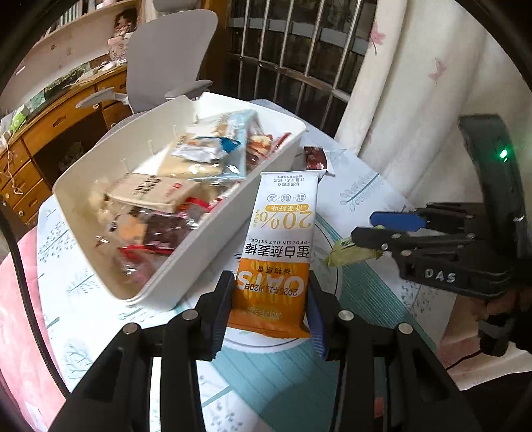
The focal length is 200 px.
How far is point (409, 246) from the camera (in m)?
0.118
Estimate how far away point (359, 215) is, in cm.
30.1
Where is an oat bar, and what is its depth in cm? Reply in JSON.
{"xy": [279, 239], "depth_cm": 12.1}
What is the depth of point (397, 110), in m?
0.303
